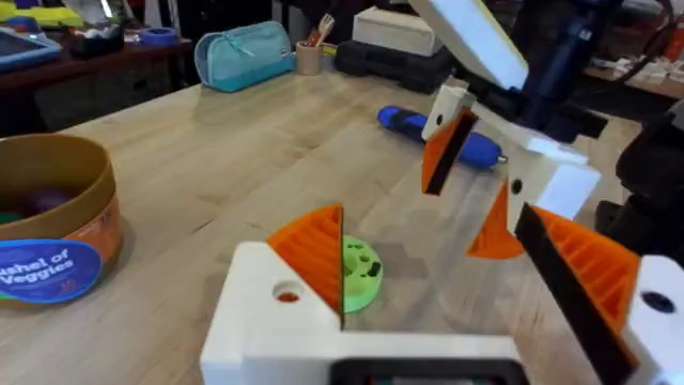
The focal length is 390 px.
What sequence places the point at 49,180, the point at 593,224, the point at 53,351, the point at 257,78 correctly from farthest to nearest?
the point at 257,78, the point at 593,224, the point at 49,180, the point at 53,351

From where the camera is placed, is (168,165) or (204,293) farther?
(168,165)

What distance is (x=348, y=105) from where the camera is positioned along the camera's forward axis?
2.448ft

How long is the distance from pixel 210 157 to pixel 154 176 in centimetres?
8.0

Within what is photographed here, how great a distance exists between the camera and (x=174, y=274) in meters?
0.369

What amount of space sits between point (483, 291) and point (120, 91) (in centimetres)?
274.0

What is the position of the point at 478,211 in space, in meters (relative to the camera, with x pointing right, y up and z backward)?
(0.179, -0.019, -0.499)

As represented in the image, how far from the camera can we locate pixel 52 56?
3.699ft

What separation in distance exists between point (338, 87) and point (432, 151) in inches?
20.52

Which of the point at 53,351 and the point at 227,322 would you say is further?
the point at 53,351

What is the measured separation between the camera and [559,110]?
0.238 meters

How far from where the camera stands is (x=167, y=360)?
0.981ft

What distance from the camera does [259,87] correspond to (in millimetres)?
785

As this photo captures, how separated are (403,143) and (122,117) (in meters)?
0.456

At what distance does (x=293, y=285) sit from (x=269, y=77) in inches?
31.03

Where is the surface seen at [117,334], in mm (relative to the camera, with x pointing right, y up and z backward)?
(-179, -111, -314)

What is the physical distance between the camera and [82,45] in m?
1.165

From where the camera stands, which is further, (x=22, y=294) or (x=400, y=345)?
(x=22, y=294)

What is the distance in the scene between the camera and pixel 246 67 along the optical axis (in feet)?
2.509

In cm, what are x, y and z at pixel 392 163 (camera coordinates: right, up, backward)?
(8.0, 5.0, -58.0)

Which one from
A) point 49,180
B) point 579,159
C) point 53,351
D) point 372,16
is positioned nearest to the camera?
point 579,159

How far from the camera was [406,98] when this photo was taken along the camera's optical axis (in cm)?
80.7
